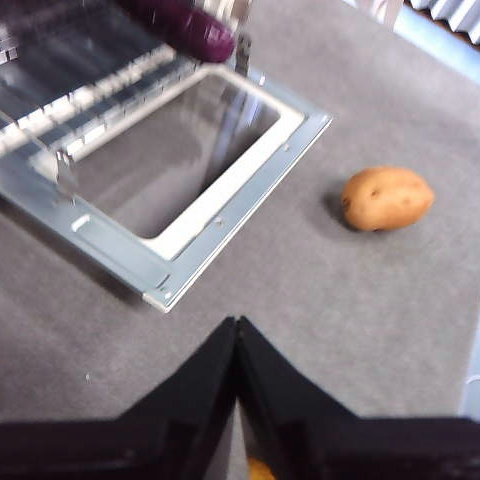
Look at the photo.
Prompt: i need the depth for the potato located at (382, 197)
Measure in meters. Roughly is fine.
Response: 0.42 m

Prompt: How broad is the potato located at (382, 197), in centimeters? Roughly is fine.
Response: 6 cm

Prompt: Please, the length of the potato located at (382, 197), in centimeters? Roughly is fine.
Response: 9 cm

